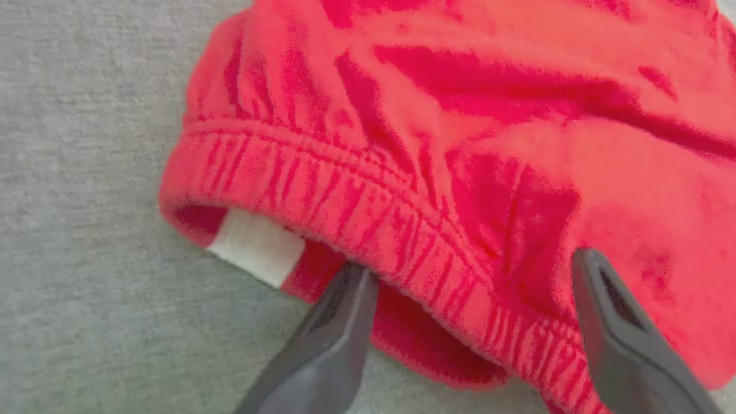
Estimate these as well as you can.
depth reading for the point at (478, 99) - 16.4 cm
viewer distance to the point at (732, 146) - 19.6 cm
distance from camera to the point at (523, 104) - 16.9 cm
the point at (27, 231) distance from lens - 11.8 cm
which nearer the point at (13, 316) vs the point at (231, 12) - the point at (13, 316)
viewer distance to the point at (104, 272) - 12.0 cm
straight-line distance the point at (523, 104) to the point at (104, 272) - 13.2 cm
